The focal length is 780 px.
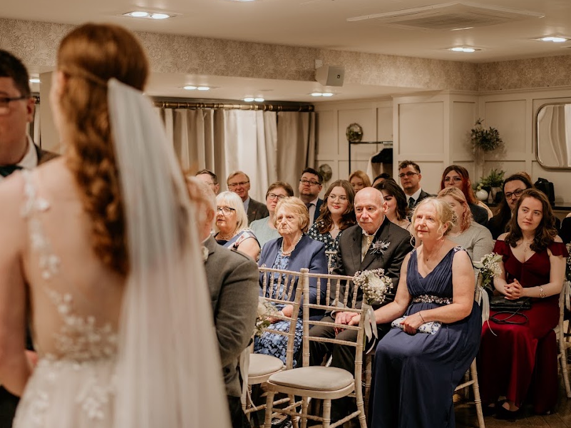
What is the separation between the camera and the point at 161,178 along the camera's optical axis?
1.48 m

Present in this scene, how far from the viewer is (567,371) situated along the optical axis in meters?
5.22

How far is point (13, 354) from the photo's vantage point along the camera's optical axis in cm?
151

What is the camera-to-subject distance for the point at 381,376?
4174 mm

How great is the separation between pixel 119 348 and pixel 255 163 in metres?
8.78

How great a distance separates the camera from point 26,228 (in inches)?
55.7

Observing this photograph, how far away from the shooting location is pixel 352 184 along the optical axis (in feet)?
23.8

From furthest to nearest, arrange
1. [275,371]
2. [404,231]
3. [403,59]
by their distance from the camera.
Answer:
1. [403,59]
2. [404,231]
3. [275,371]

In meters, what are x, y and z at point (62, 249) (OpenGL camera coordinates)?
(-0.41, -0.07, -1.43)

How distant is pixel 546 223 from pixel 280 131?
20.3 ft

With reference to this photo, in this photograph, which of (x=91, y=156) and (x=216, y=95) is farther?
(x=216, y=95)

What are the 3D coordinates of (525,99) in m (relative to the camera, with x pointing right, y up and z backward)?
(2.76, 1.32, -9.14)

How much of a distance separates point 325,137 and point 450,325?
7.06 m

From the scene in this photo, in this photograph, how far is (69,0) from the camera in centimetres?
492

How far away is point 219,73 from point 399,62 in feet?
7.79

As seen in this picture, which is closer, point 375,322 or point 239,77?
point 375,322

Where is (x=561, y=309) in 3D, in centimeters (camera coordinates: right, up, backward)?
(171, -59, -494)

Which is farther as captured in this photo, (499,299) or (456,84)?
(456,84)

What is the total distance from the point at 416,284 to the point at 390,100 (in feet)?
20.3

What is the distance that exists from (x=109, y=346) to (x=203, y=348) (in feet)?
0.64

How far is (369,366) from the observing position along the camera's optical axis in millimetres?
4383

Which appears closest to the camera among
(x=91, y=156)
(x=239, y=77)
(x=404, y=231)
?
(x=91, y=156)

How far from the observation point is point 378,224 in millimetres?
4766
